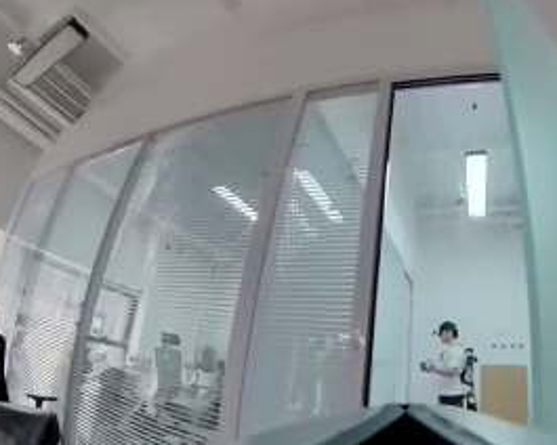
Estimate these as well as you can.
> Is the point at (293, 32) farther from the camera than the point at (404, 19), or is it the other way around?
The point at (293, 32)
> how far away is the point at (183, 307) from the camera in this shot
1.40 m
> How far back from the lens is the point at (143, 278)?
1.64 m
